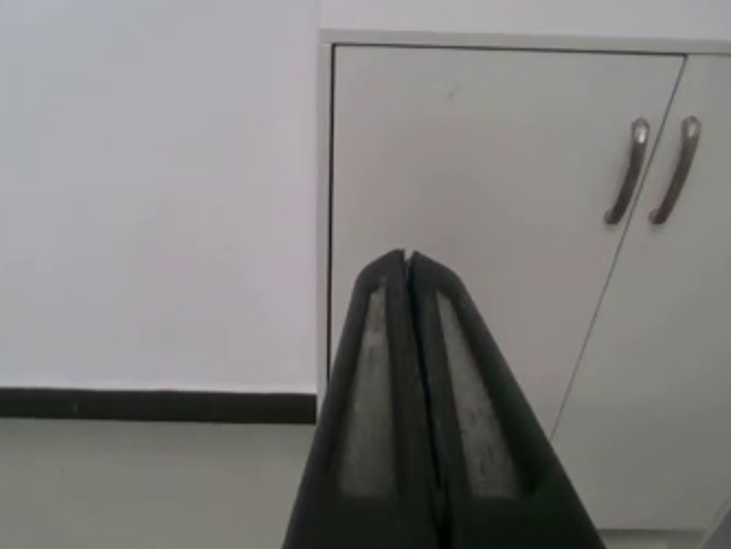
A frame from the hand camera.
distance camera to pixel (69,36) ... 0.752 m
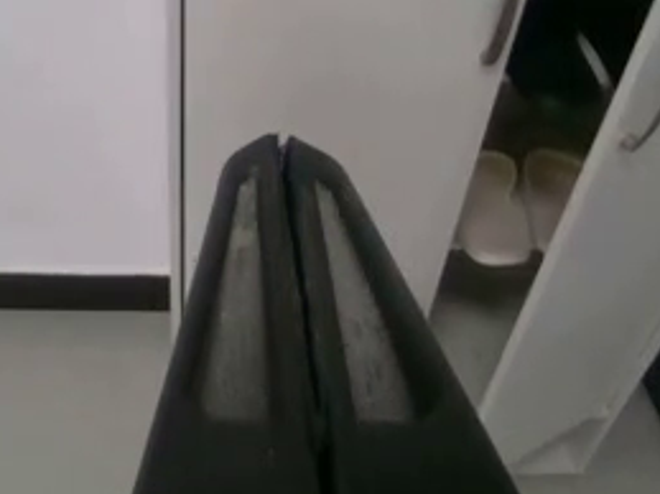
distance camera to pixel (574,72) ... 0.728 m
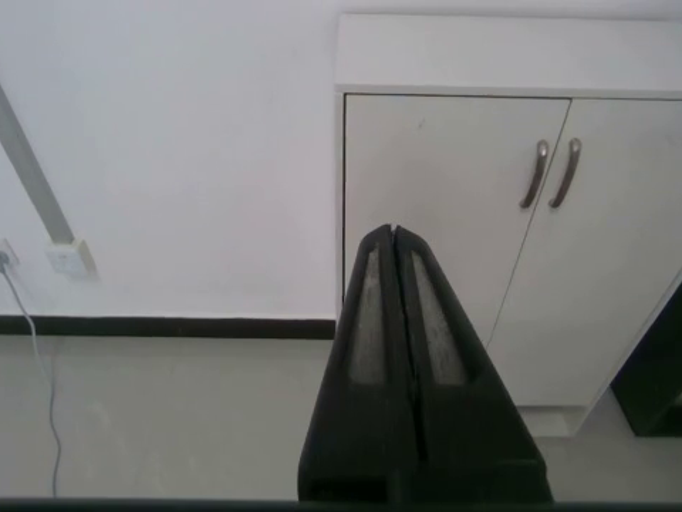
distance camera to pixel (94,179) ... 0.880 m
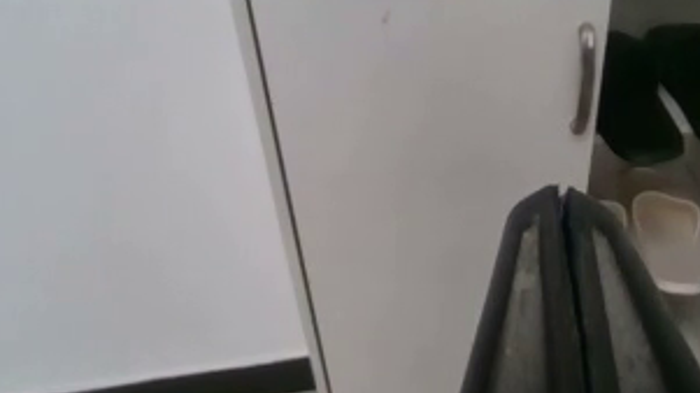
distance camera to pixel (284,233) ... 0.590 m
